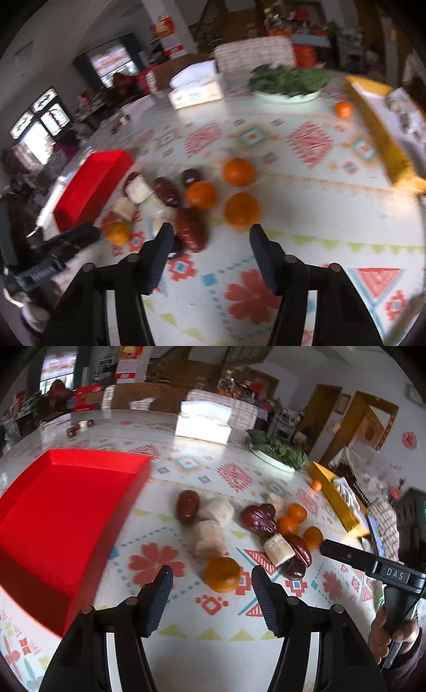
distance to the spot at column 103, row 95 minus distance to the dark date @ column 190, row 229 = 2.55 metres
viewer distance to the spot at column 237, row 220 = 0.14 metres
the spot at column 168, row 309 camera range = 0.13 metres
